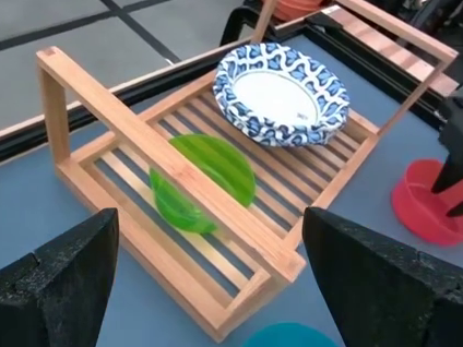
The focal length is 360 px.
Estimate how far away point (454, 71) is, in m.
2.44
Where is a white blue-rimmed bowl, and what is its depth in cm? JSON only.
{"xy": [282, 98], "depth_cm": 53.5}
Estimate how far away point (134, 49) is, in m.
2.23
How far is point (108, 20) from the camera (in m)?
2.37
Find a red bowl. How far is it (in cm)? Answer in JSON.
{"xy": [420, 206], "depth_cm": 43.7}
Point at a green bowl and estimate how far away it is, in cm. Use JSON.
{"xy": [210, 152], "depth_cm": 44.1}
